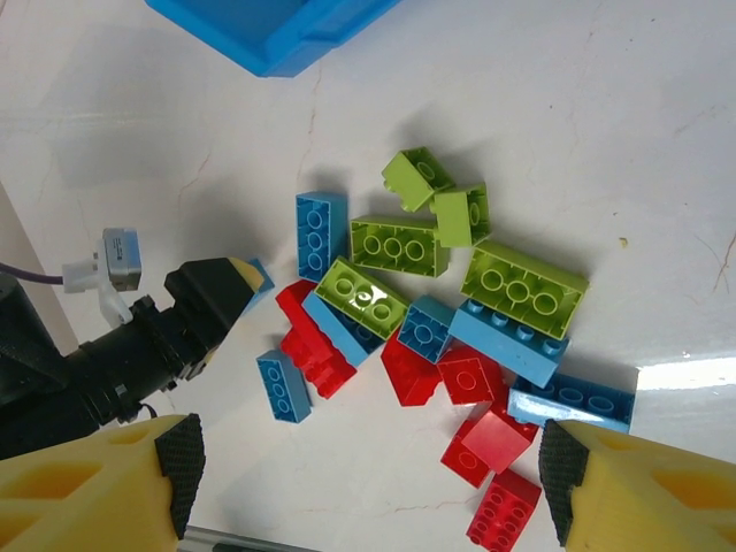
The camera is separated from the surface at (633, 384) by 25.6 centimeters.
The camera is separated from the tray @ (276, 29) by 27.0 centimeters.
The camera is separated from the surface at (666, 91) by 20.8 centimeters.
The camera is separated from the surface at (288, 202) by 36.2 centimeters.
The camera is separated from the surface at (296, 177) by 34.9 centimeters.
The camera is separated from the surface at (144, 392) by 32.5 centimeters.
